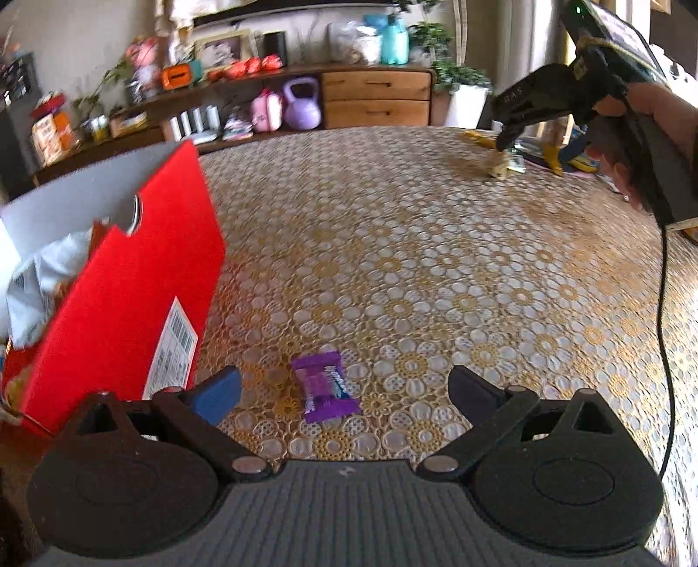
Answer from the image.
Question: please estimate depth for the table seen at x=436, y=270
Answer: 0.244 meters

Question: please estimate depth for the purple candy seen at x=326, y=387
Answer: 0.166 meters

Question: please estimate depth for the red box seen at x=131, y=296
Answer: 0.127 meters

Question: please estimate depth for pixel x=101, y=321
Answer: 0.103 meters

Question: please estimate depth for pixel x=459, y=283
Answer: 0.232 meters

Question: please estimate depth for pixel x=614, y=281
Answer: 0.227 meters

